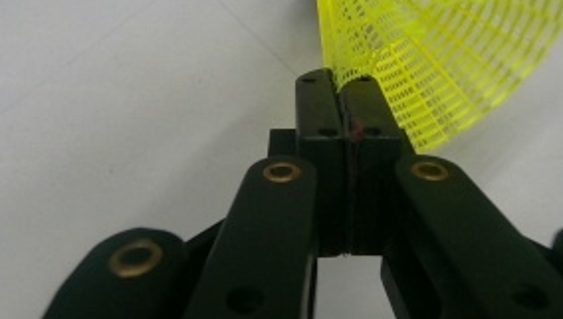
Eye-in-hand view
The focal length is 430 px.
Prompt: Tell me how far into the scene point x=510, y=155 sits, measured from the camera. I need it in centimetres.
Response: 13.7

Prompt: Depth to point x=389, y=240, please. I need it in centimetres.
Response: 8.3

Prompt: Depth to point x=98, y=262, please. I need it in centimetres.
Response: 6.2

Prompt: What distance separates point x=532, y=171 from the camera in centimetres?
Response: 13.5

Prompt: Point x=14, y=104 and point x=405, y=185: which of them is farther from the lens?
Response: point x=14, y=104

Prompt: Point x=14, y=104 is how far from point x=98, y=262 in centimetres?
Response: 11.2

